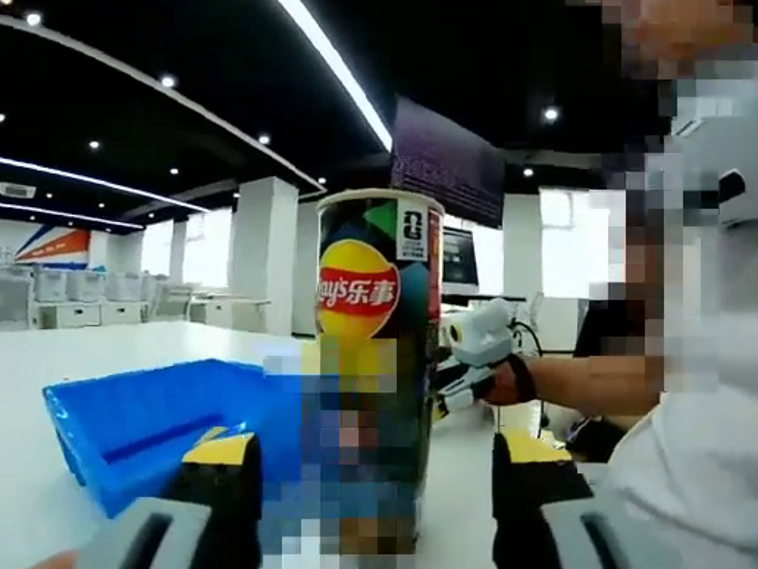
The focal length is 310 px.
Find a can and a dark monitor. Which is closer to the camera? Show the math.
Can: pixel (381, 234), depth ≈ 13.1 cm
Dark monitor: pixel (442, 160), depth ≈ 99.9 cm
Comparison: 13.1 < 99.9
Closer to the camera: can
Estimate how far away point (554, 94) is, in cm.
225.1
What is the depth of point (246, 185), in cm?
436.1
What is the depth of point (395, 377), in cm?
13.2
